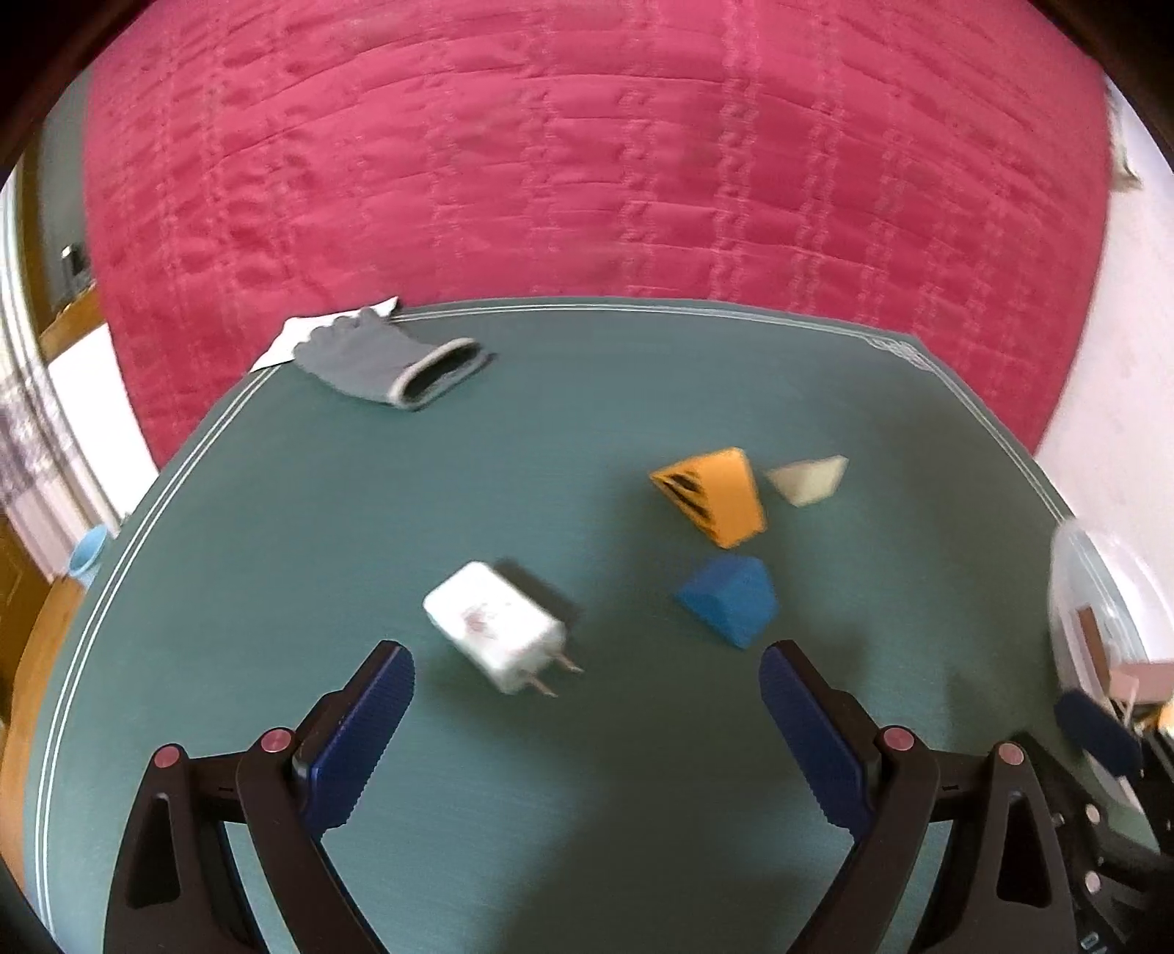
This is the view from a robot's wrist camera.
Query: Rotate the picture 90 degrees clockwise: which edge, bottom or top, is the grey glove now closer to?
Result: top
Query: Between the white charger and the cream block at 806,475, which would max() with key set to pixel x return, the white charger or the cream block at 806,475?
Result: the cream block
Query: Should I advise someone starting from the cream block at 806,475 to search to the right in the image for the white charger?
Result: no
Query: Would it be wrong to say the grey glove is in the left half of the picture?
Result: no
